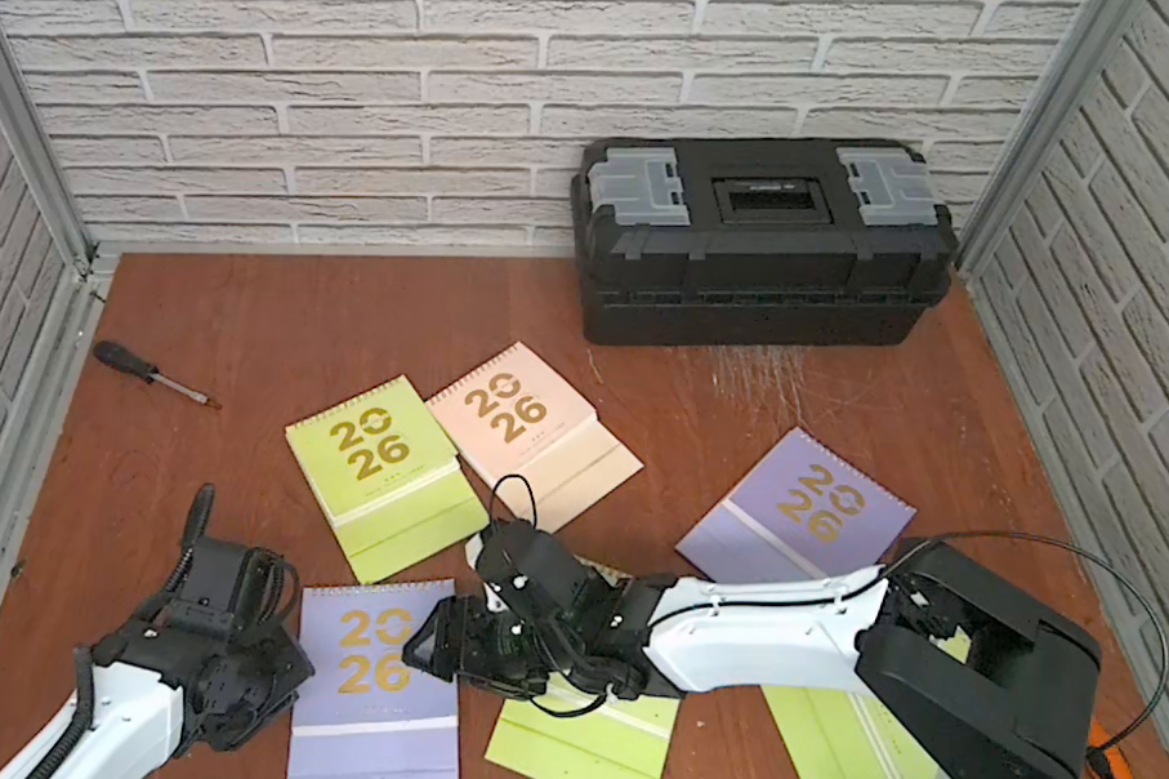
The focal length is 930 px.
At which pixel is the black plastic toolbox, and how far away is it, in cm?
(679, 240), 101.4 cm
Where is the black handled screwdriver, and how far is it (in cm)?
(116, 357), 110.9 cm
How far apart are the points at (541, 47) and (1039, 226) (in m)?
0.64
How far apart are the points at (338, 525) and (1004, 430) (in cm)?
75.9
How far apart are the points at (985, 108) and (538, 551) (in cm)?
82.9
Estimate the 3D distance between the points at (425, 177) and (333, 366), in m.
0.27
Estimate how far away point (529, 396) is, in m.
1.07
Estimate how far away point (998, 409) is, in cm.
109.3
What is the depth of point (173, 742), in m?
0.59
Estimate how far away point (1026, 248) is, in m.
1.17
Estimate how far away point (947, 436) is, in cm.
106.6
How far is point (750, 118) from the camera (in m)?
1.12
